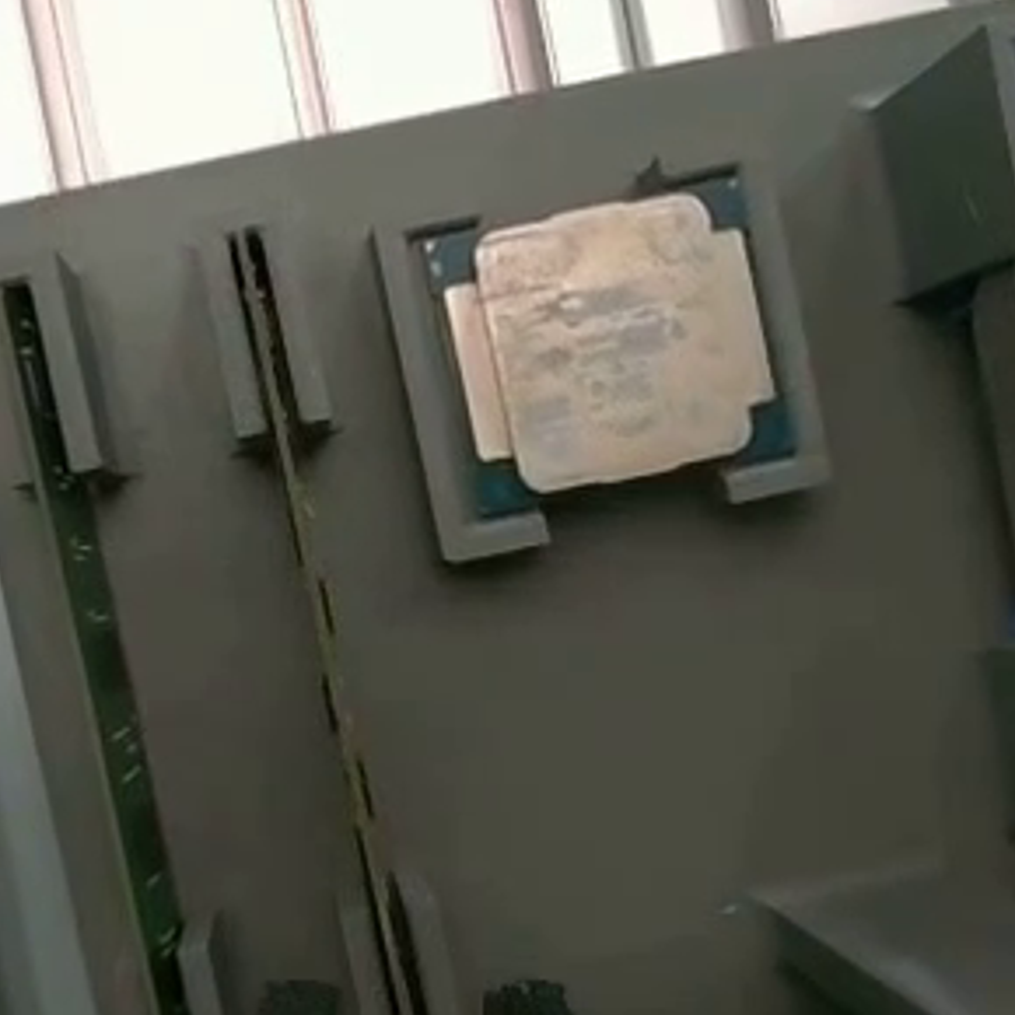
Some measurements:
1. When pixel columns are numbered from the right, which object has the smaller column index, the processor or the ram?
The processor
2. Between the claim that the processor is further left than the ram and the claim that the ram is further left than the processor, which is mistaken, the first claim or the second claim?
The first claim
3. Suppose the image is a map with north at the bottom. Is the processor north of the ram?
No
